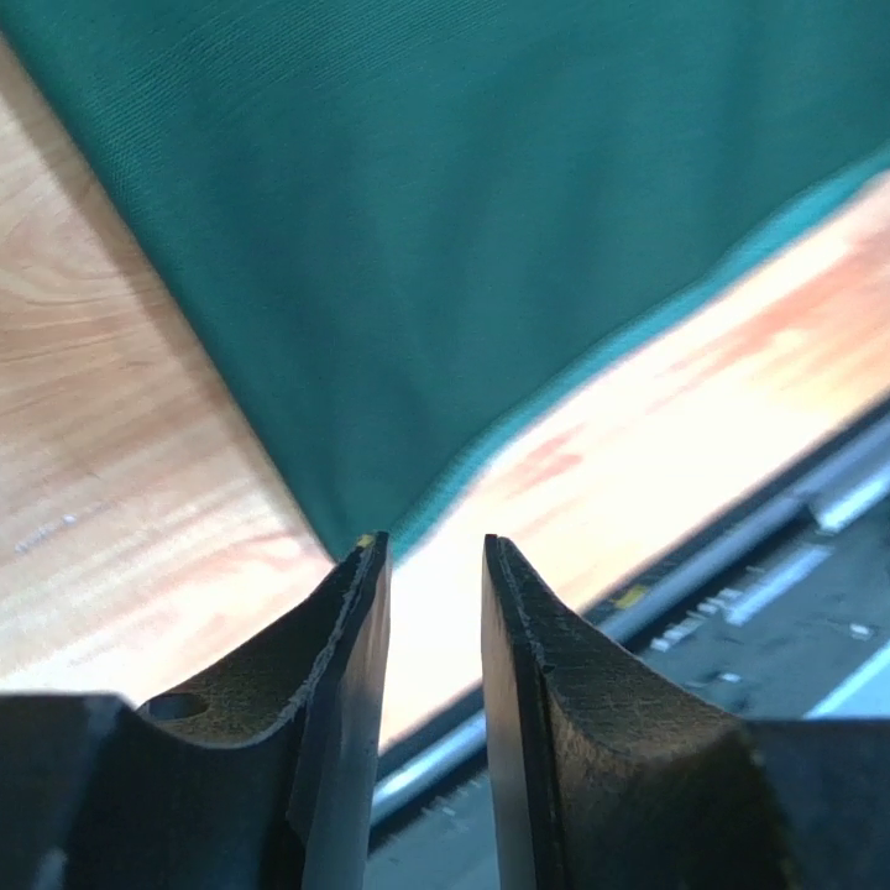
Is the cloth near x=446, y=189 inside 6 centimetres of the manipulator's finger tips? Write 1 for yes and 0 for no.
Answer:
0
